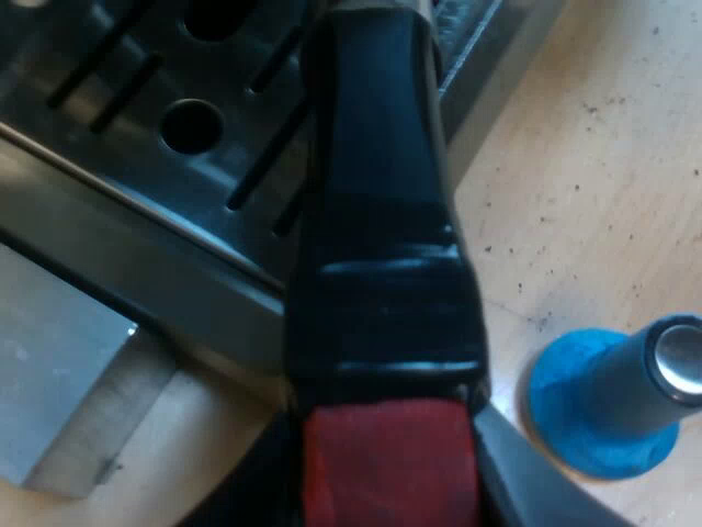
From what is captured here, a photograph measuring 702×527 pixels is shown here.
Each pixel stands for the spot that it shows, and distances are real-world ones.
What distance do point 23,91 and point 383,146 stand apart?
148 mm

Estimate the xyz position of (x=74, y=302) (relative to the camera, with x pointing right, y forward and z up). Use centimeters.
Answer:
(-7.9, 18.6, -0.6)

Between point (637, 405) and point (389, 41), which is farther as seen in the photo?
point (637, 405)

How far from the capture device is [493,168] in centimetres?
26.3

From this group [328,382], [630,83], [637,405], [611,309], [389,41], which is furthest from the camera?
[630,83]

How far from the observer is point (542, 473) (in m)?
0.083

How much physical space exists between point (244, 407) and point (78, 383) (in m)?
0.062

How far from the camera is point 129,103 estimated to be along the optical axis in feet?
0.657

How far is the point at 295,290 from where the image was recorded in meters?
0.091

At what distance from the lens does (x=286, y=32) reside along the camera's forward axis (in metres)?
0.211

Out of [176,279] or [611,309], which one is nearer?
[176,279]

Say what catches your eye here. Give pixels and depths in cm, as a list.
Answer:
- pale wooden table [593, 165]: 26.5 cm

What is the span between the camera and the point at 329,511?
0.081m

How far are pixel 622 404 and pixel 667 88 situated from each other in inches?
6.19

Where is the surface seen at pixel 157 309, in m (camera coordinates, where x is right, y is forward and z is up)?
(-0.056, 0.184, -0.008)

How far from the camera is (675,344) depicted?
0.553 feet

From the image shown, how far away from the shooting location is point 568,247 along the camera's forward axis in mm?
252

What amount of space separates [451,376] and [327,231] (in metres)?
0.027
